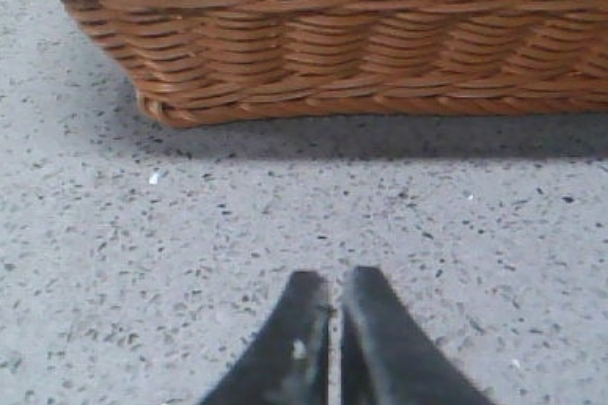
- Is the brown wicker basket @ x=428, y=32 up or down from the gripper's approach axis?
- up
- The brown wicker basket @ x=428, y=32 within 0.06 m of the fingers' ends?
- nope
